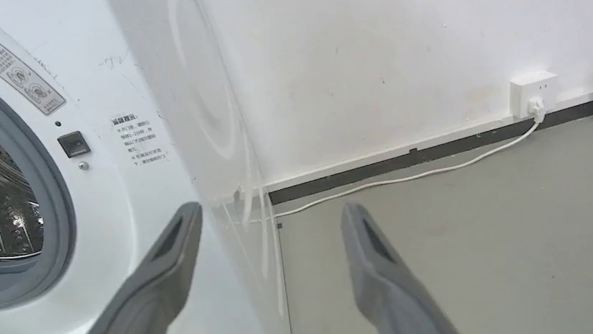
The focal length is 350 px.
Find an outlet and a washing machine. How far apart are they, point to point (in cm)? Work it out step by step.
Outlet: pixel (533, 85), depth ≈ 80.9 cm
Washing machine: pixel (22, 117), depth ≈ 31.3 cm
Difference across the image ≈ 87.4 cm
Depth difference = 80.9 - 31.3 = 49.6 cm
Distance = √(difference across the image² + depth difference²) = √(87.4² + 49.6²) = 100.5 cm
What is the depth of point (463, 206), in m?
0.769
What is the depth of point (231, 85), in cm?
82.8
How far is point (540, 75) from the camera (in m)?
0.811
